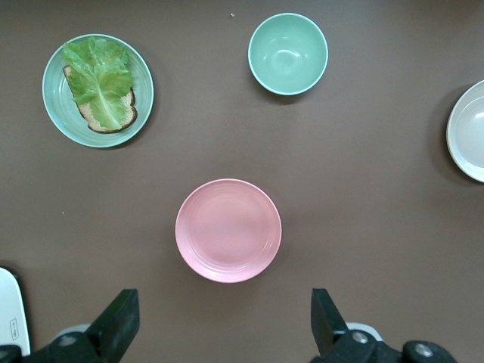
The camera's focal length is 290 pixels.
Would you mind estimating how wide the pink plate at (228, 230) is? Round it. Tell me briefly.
Just about 20 cm.
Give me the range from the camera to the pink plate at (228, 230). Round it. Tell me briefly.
Depth: 57 cm.
